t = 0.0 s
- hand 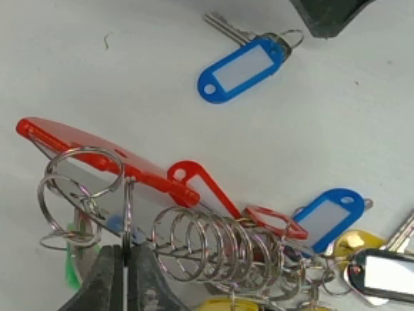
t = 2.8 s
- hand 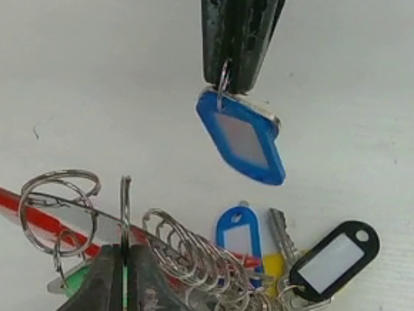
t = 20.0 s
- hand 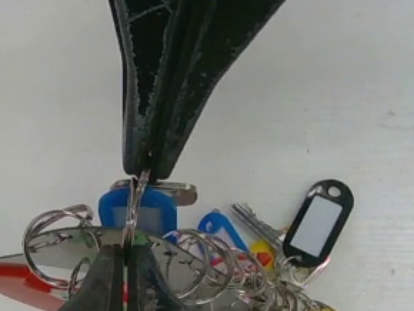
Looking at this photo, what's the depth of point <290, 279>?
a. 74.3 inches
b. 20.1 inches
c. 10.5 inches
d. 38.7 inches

c.

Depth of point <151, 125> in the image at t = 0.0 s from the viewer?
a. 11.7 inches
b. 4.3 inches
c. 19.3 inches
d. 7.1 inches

a.

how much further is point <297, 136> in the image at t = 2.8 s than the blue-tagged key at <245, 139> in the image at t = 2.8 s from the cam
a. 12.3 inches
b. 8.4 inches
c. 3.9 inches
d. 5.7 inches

d.

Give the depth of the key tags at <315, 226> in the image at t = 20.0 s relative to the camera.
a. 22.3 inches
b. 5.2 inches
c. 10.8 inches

c.

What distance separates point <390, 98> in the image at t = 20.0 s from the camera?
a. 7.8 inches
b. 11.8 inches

b.

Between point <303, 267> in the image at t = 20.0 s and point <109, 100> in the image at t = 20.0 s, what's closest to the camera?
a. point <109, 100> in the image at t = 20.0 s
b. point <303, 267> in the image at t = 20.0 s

b.

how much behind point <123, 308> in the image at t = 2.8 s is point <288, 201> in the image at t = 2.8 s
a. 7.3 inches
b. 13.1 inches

a.

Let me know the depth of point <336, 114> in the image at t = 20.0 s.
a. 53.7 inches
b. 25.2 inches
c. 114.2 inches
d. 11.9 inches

d.

